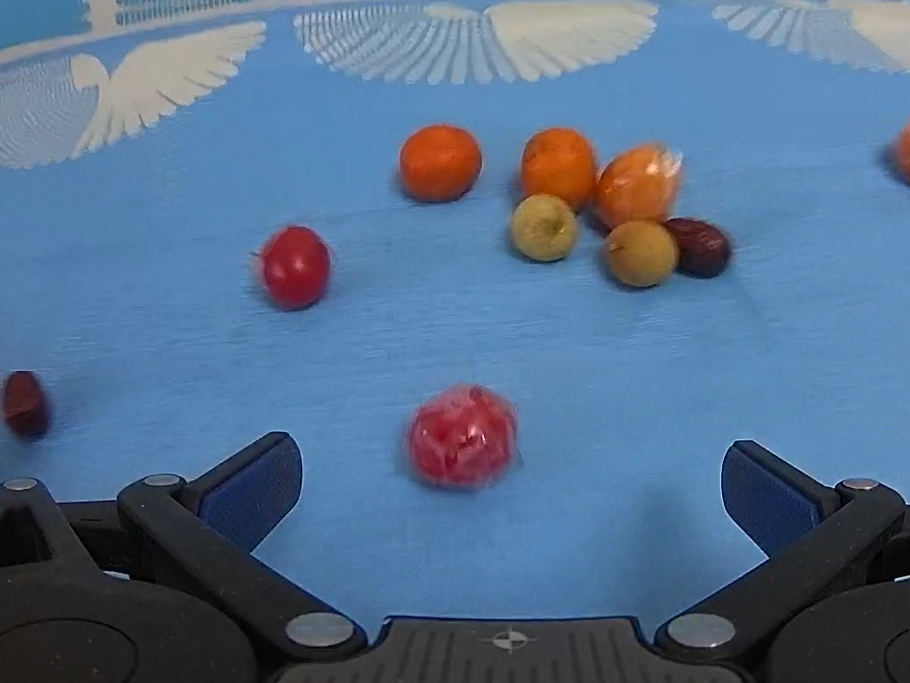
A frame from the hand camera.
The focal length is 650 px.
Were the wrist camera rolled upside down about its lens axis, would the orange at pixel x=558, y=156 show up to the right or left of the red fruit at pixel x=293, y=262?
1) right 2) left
2)

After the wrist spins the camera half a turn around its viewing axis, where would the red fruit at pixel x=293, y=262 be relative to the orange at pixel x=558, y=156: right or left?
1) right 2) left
1)

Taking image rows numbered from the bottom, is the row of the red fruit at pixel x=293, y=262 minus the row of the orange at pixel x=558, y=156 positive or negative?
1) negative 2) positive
1)

